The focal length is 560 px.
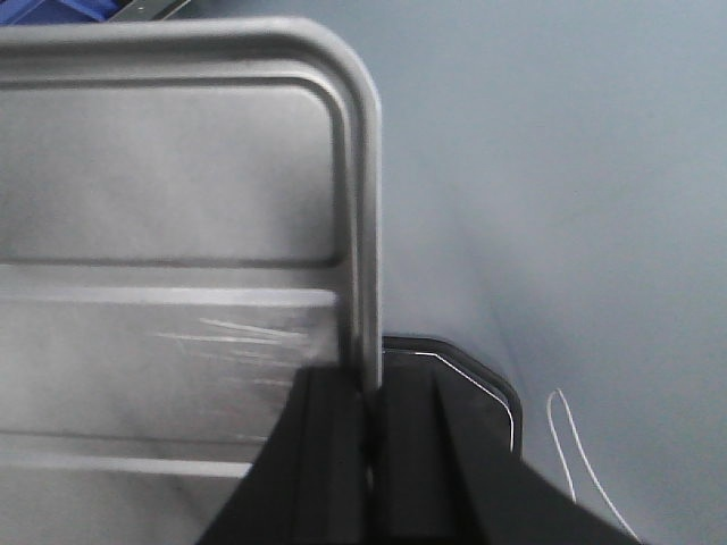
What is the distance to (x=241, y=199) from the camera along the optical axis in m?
0.12

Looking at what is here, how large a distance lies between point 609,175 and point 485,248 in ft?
0.74

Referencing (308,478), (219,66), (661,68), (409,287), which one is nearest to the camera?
(308,478)

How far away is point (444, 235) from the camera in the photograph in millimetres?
1018

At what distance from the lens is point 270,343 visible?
12.3 cm

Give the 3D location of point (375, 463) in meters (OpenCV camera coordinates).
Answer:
(0.002, 0.032, 0.086)

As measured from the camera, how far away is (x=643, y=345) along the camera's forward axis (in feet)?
3.02

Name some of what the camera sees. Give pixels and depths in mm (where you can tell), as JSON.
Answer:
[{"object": "tray", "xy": [172, 170], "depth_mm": 115}, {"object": "thin white wire", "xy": [578, 444]}]

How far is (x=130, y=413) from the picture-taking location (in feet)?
0.44

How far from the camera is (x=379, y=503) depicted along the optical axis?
3.02 inches

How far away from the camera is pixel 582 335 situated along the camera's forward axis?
0.93 m

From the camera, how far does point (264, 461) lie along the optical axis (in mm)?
79

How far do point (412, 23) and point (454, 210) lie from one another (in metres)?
0.35

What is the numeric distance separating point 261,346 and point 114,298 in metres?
0.03

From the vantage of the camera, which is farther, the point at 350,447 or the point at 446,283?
the point at 446,283

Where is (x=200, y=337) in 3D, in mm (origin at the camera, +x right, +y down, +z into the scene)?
(-35, 18, 124)

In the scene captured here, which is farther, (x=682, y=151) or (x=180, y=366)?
(x=682, y=151)
